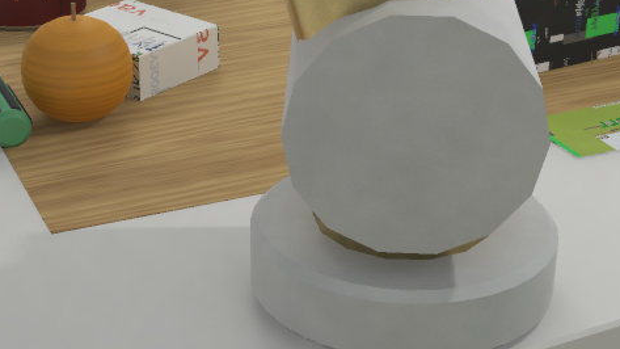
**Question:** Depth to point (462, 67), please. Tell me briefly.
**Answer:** Roughly 0.525 meters from the viewpoint.

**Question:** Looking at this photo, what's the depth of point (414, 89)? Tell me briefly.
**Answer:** About 0.530 meters.

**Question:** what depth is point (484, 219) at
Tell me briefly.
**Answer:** Looks like 0.554 meters.

